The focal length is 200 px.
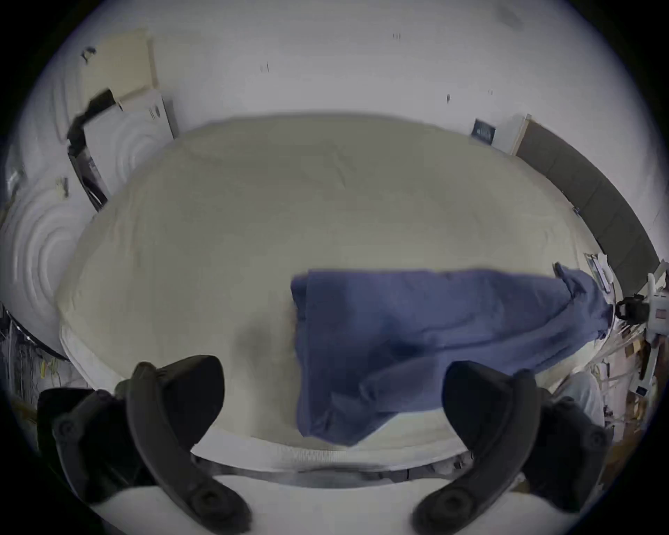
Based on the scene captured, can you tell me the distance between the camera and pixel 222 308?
0.615 feet

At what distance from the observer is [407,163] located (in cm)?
38.6

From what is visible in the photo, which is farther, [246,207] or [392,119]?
[392,119]

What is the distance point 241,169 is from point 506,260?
51.8 centimetres

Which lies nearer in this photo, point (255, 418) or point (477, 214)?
point (255, 418)

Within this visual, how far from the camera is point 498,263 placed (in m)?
0.233

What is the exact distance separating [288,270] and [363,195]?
171 mm

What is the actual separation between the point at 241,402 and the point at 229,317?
87mm

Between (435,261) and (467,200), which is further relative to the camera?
(467,200)

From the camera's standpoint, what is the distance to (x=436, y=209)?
0.291m

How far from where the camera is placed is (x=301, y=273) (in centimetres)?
21.5

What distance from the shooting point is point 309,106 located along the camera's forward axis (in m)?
0.801

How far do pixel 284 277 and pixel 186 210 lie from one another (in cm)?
24.7

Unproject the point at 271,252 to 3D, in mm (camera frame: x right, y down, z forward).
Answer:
(-76, -19, 230)

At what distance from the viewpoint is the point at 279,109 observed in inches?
31.70

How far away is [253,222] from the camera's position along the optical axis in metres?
0.258

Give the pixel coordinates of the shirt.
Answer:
(417, 332)

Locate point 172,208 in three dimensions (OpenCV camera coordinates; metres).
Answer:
(-0.312, -0.116, 0.285)
